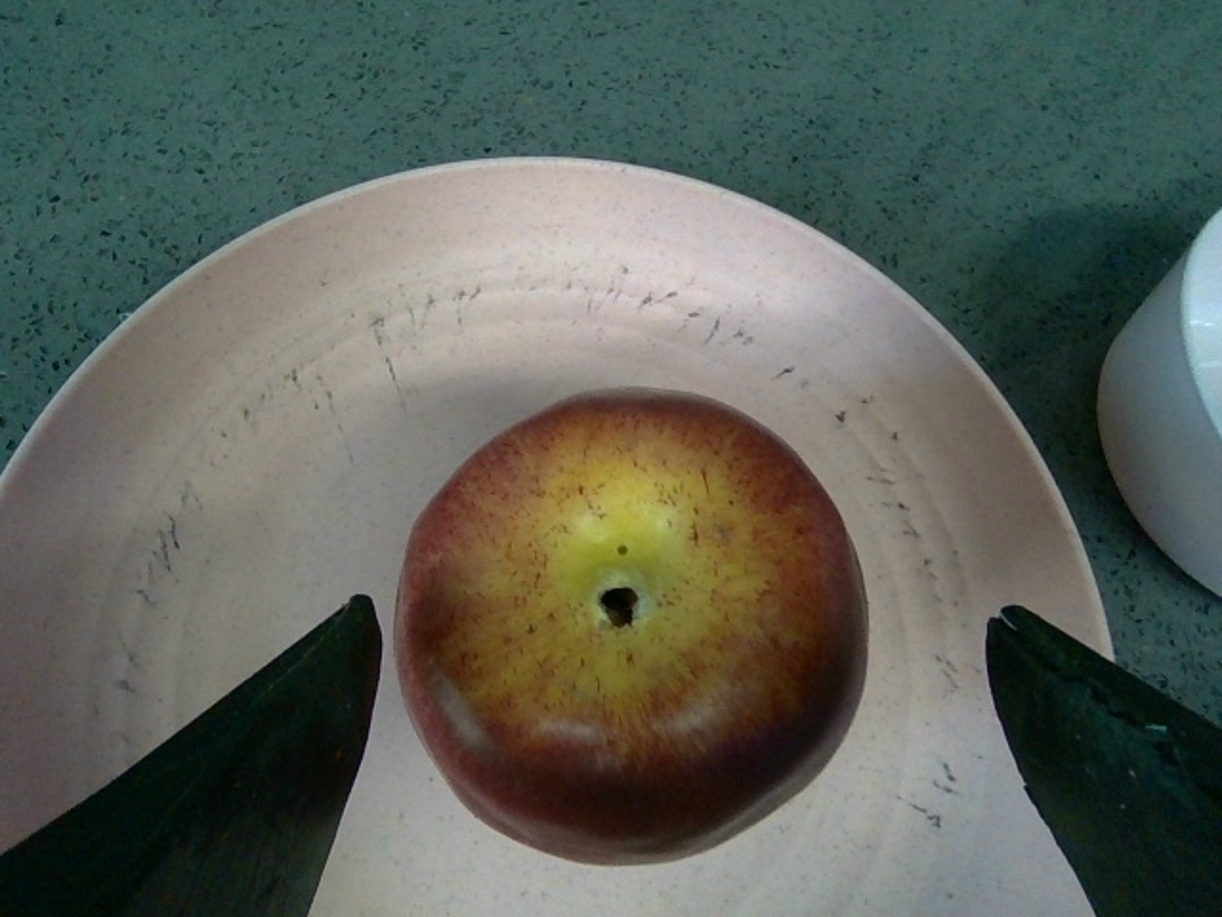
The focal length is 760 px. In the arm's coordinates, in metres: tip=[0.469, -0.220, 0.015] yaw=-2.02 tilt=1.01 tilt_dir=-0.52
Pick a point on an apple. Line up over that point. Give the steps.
Apple: at (631, 616)
Where the gripper would land: (676, 629)
Offset right in the image ≈ -0.006 m
Offset up in the image ≈ 0.001 m
Image right, in the arm's axes = (cos(yaw), sin(yaw)) = (cos(-2.02), sin(-2.02)) = (-0.434, -0.901)
Image up, in the arm's axes = (-sin(yaw), cos(yaw)) = (0.901, -0.434)
Move = offset right * image right + offset up * image up = -0.006 * (-0.434, -0.901) + 0.001 * (0.901, -0.434) = (0.004, 0.005) m
Target = tip + move = (0.469, -0.220) + (0.004, 0.005) = (0.473, -0.215) m
Length of the move = sqrt(0.004^2 + 0.005^2) = 0.006 m
Already lined up (within 0.02 m)? 0.006 < 0.02, so yes
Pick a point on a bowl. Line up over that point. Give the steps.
Bowl: at (1173, 383)
Where the gripper would land: (676, 629)
Offset right in the image ≈ 0.120 m
Offset up in the image ≈ 0.069 m
Image right, in the arm's axes = (cos(yaw), sin(yaw)) = (cos(-2.02), sin(-2.02)) = (-0.434, -0.901)
Image up, in the arm's axes = (-sin(yaw), cos(yaw)) = (0.901, -0.434)
Move = offset right * image right + offset up * image up = 0.120 * (-0.434, -0.901) + 0.069 * (0.901, -0.434) = (0.010, -0.138) m
Target = tip + move = (0.469, -0.220) + (0.010, -0.138) = (0.479, -0.358) m
Length of the move = sqrt(0.010^2 + (-0.138)^2) = 0.138 m
Already lined up (within 0.02 m)? 0.138 >= 0.02, so no
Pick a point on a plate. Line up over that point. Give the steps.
Plate: at (231, 472)
Where the gripper would land: (676, 629)
Offset right in the image ≈ -0.086 m
Offset up in the image ≈ 0.049 m
Image right, in the arm's axes = (cos(yaw), sin(yaw)) = (cos(-2.02), sin(-2.02)) = (-0.434, -0.901)
Image up, in the arm's axes = (-sin(yaw), cos(yaw)) = (0.901, -0.434)
Move = offset right * image right + offset up * image up = -0.086 * (-0.434, -0.901) + 0.049 * (0.901, -0.434) = (0.081, 0.056) m
Target = tip + move = (0.469, -0.220) + (0.081, 0.056) = (0.550, -0.164) m
Length of the move = sqrt(0.081^2 + 0.056^2) = 0.098 m
Already lined up (within 0.02 m)? 0.098 >= 0.02, so no
